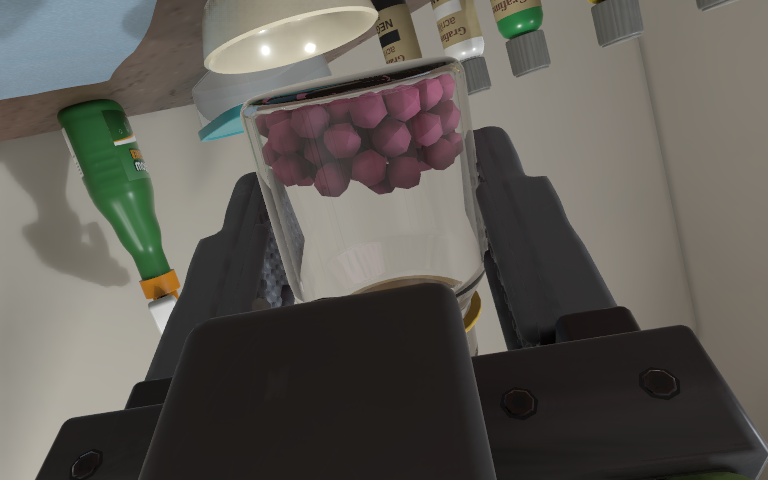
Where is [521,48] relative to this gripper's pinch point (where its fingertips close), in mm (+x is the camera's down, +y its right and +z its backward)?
(-103, 87, -159)

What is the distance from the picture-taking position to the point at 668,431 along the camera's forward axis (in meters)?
0.060

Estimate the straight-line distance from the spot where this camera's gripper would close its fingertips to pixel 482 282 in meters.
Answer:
0.846

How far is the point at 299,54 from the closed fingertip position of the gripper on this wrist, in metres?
0.209

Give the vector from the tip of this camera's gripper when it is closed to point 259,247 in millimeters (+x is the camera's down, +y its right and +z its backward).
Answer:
(18, -28, 33)

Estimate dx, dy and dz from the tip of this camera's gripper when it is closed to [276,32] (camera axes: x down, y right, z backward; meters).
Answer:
(-0.115, -0.065, -0.165)

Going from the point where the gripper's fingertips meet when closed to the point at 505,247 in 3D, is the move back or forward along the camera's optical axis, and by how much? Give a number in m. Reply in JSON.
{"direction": "back", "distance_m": 0.052}

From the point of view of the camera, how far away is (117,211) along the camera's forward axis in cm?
44.8

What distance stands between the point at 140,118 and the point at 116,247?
0.519 ft

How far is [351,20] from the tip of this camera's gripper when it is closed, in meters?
0.192

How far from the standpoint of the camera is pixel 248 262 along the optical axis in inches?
4.69

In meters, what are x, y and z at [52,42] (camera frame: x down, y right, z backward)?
(-0.110, -0.185, -0.285)

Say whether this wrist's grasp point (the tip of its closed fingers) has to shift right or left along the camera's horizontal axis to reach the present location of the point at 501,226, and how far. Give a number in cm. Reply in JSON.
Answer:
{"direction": "right", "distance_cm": 2.8}

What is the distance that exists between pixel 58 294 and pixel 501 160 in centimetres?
58.5

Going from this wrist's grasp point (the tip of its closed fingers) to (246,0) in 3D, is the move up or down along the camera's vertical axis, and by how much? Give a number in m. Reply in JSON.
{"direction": "up", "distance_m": 0.097}

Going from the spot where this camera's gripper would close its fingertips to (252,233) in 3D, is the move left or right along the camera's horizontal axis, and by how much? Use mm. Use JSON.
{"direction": "left", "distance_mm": 30}

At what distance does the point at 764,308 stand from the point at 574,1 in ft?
3.167

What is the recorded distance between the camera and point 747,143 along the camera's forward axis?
4.225ft

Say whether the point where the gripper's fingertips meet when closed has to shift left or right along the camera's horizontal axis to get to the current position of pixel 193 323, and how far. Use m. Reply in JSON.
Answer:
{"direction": "left", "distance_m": 0.037}

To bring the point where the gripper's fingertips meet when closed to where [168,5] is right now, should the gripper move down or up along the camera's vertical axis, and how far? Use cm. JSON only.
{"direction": "up", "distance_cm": 11.6}
